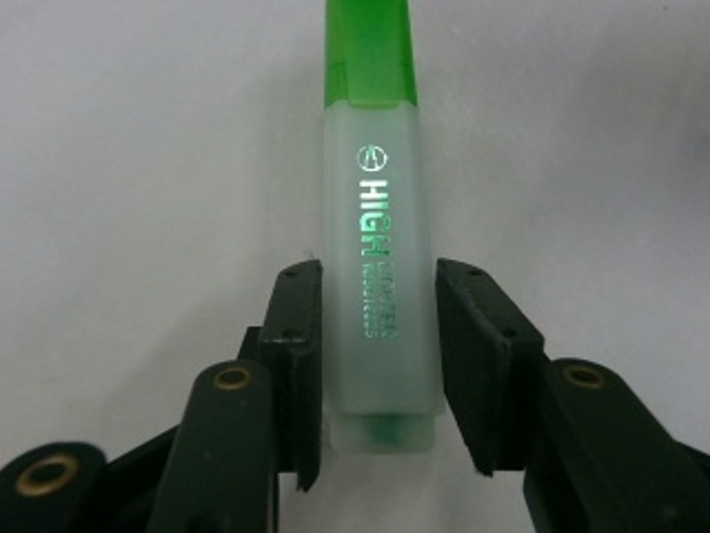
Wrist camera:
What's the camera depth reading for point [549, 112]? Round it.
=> 7 inches.
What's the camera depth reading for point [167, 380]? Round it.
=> 5 inches.
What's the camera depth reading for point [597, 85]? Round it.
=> 7 inches.
